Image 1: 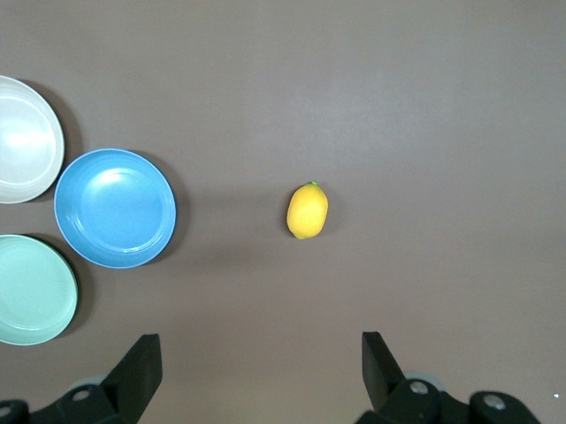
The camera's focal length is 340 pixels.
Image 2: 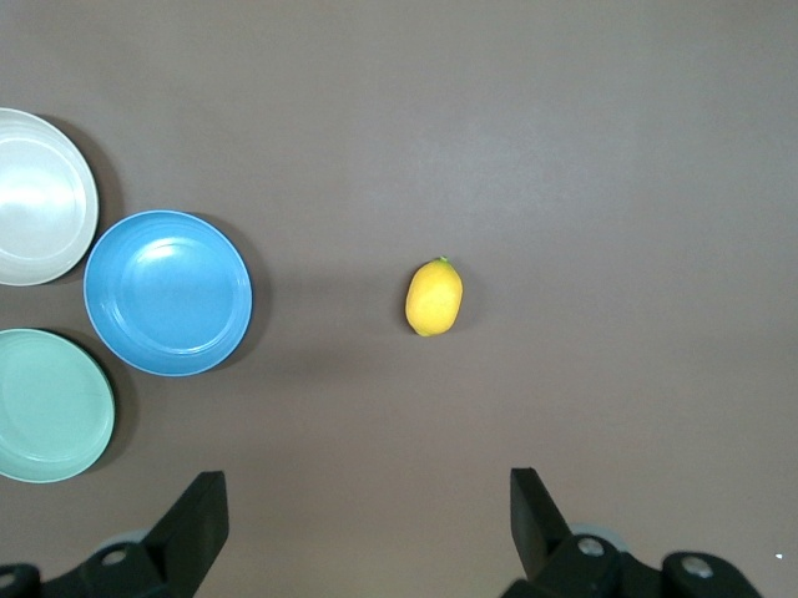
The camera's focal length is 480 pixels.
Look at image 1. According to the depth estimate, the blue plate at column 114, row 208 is 572 millimetres from the camera.
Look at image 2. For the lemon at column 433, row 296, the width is 61 millimetres.
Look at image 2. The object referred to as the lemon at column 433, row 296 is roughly 91 millimetres long.
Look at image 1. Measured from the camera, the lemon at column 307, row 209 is 499 millimetres away.
